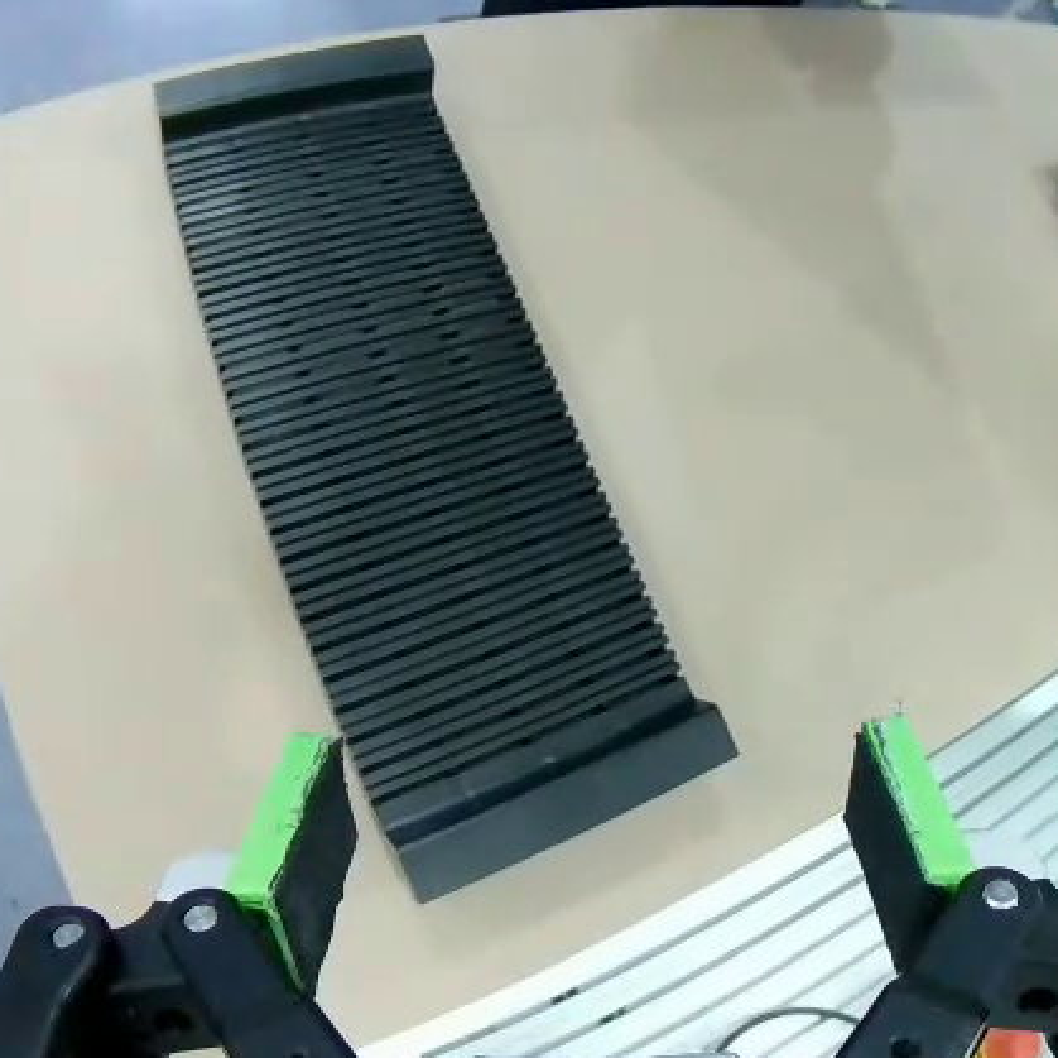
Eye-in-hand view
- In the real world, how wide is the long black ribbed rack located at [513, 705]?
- 17.4 cm
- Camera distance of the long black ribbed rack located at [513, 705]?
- 45.0 cm
